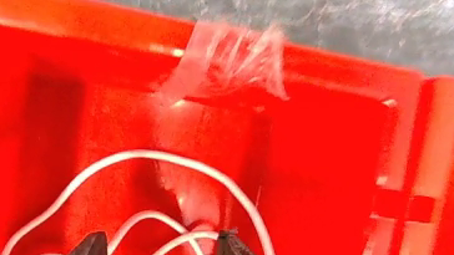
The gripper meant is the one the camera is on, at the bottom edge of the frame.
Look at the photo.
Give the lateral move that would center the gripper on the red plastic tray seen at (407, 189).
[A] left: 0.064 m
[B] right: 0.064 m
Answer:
[B] right: 0.064 m
